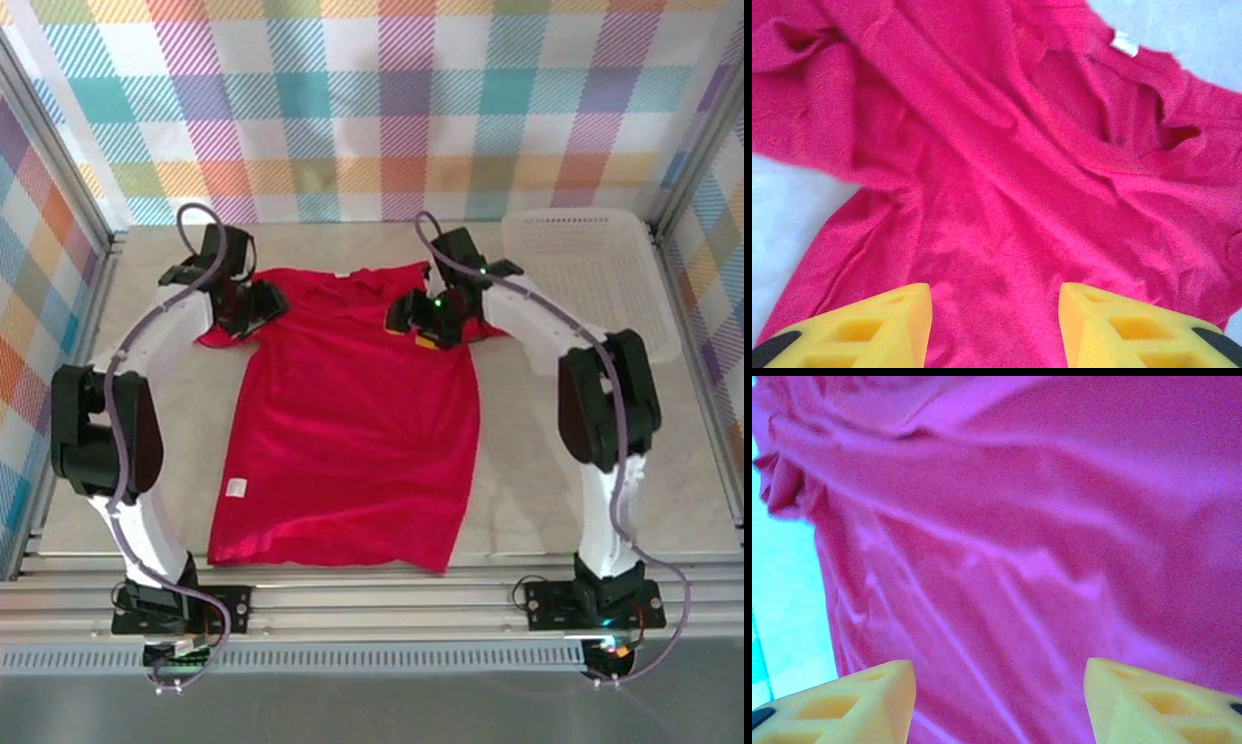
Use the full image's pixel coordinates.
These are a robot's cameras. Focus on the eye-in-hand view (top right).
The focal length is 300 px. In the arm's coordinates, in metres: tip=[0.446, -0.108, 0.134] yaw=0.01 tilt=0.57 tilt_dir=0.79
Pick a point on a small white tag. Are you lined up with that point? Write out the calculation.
Small white tag: at (1125, 45)
Going straight down, the gripper lands at: (922, 230)
Error right in the image: about 0.166 m
Error up in the image: about 0.139 m
Image right, in the arm's axes = (cos(yaw), sin(yaw)) = (cos(0.01), sin(0.01)) = (1.000, 0.010)
Image up, in the arm's axes = (-sin(yaw), cos(yaw)) = (-0.010, 1.000)
Move = error right * image right + error up * image up = 0.166 * (1.000, 0.010) + 0.139 * (-0.010, 1.000) = (0.165, 0.141) m
Target = tip + move = (0.446, -0.108) + (0.165, 0.141) = (0.611, 0.033) m
Length of the move = sqrt(0.165^2 + 0.141^2) = 0.217 m
Lined up (within 0.02 m)? 0.217 >= 0.02, so no
